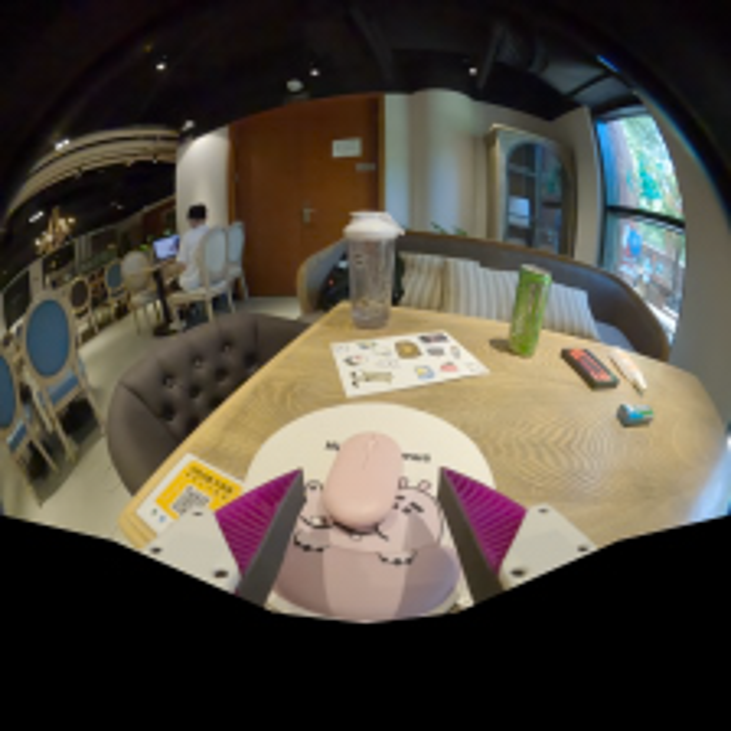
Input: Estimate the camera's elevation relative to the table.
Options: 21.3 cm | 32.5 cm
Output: 21.3 cm
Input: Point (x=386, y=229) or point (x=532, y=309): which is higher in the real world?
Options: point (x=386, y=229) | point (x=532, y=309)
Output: point (x=386, y=229)
